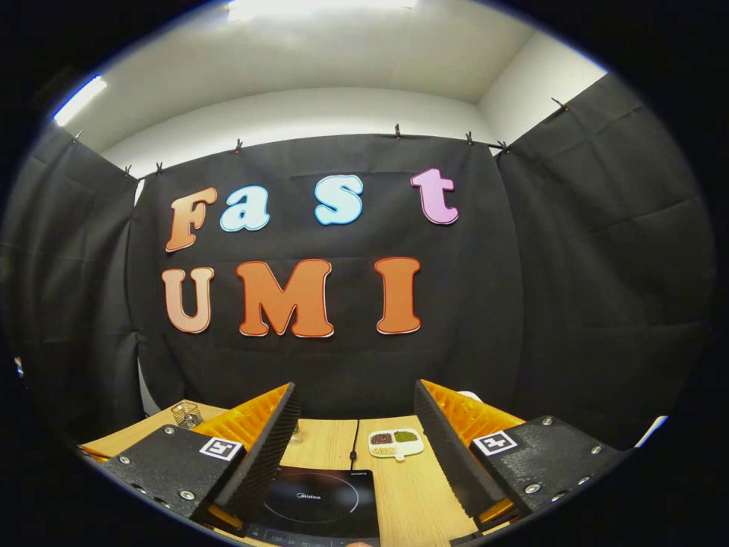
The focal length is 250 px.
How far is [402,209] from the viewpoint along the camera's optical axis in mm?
976

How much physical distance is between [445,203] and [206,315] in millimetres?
1168

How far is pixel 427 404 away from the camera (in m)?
0.119

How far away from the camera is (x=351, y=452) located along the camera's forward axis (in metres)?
0.527

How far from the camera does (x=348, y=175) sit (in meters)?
1.016

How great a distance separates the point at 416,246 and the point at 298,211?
0.514 meters

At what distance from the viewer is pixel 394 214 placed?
3.176 feet

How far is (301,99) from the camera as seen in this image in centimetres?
161.1

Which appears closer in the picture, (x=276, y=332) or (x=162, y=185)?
(x=276, y=332)

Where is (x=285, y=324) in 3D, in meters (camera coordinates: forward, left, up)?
(0.868, 0.299, -0.216)

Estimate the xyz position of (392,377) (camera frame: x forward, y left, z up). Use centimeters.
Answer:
(86.5, -11.2, -45.5)

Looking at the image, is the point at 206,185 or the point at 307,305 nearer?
the point at 307,305

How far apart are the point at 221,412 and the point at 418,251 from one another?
1116 millimetres

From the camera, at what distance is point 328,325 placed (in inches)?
34.85

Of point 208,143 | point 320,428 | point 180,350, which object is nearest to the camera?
point 320,428

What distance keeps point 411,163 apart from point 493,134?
1.941 meters

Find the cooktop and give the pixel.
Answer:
(316,505)

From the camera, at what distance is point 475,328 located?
89.2cm
